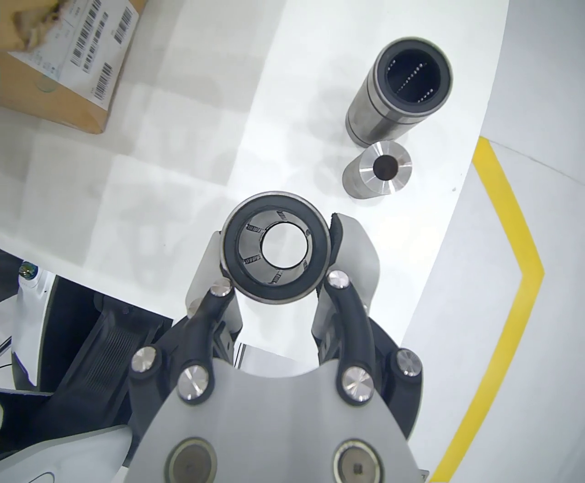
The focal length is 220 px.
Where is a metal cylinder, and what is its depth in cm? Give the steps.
Location: (382, 170)
Edge pixels: (361, 153), (394, 192)
Size in the image = sqrt((394 - 361)**2 + (192 - 153)**2) = 51 px
True size ~ 3.6 cm
Distance from the camera = focal length * true size / size in the image = 220 * 3.6 / 51 = 15.5 cm
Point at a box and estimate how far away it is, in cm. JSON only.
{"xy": [66, 81], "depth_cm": 15.3}
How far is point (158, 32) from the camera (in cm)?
19.8
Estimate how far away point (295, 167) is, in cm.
20.2
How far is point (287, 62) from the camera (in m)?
0.195
